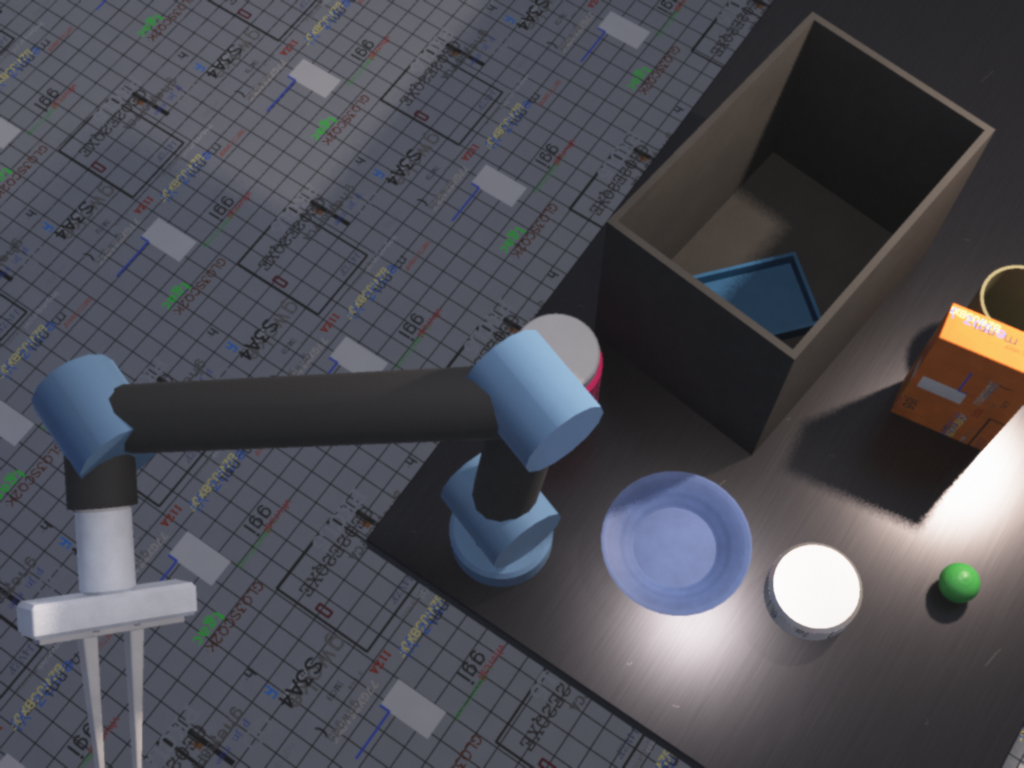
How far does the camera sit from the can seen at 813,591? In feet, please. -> 4.0 feet.
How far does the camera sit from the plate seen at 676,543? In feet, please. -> 4.1 feet.
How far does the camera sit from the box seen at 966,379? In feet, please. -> 3.9 feet.
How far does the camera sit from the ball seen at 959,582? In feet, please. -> 4.0 feet.
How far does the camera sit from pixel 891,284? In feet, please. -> 4.3 feet.
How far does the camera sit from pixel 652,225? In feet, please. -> 4.1 feet.
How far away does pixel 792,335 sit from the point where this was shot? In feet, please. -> 4.4 feet.
